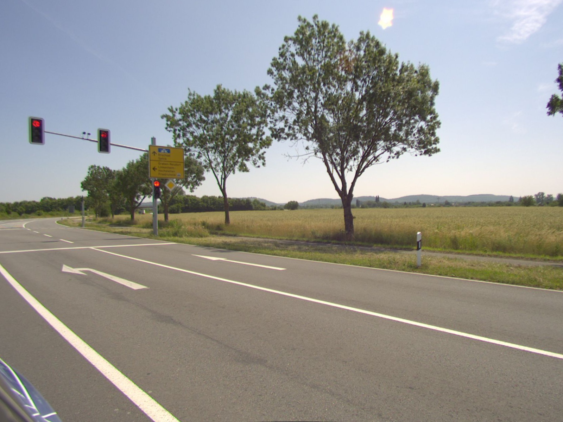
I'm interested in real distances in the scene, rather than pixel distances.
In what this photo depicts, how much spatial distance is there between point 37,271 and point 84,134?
13353mm

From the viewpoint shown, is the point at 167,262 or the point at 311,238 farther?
the point at 311,238

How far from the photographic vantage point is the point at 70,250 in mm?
14621

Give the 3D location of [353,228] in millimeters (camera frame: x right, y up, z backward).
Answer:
(4436, -1070, -21508)

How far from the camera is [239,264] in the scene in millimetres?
10368

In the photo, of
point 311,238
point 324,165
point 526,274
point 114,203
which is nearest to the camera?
point 526,274

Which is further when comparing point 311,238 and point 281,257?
point 311,238

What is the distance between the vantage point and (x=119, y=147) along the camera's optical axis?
2144 centimetres

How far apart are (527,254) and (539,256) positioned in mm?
485

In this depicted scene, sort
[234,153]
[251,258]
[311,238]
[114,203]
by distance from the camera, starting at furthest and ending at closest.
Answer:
[114,203], [234,153], [311,238], [251,258]

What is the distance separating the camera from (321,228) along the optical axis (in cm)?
2452

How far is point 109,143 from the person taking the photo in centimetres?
2091

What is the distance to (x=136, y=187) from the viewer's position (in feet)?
166

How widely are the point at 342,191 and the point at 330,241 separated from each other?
3.12 m

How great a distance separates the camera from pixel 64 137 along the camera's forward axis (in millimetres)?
19751

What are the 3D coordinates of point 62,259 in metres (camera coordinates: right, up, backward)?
(-7.00, -1.52, -11.64)

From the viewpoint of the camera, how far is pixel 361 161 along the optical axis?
2100cm

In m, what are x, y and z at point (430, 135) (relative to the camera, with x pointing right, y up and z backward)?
(8.98, 4.41, -20.61)

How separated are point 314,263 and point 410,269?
2978 mm

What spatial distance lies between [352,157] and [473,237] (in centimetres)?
831

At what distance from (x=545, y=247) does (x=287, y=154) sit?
15332 mm

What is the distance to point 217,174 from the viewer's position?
32487 millimetres
